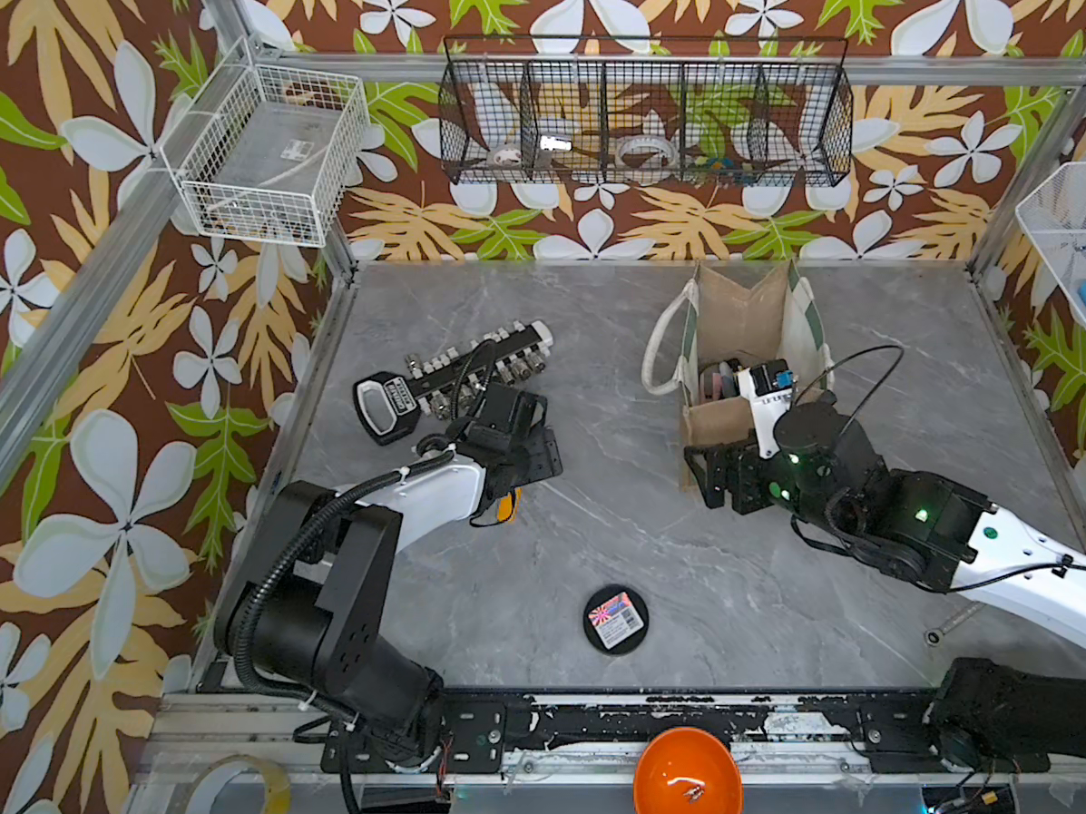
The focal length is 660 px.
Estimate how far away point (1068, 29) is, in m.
0.919
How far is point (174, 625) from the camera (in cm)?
80.2
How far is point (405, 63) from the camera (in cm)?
93.7
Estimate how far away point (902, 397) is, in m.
1.051
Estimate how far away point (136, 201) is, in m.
0.717
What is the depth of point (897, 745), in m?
0.748
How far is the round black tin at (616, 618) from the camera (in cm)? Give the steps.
Endpoints: (582, 618), (649, 618)
True size ≈ 8.2 cm
Size in pixels = 649 − 582 = 67 px
Depth = focal length × true size ÷ size in pixels = 660 × 8.2 ÷ 67 = 80.8 cm
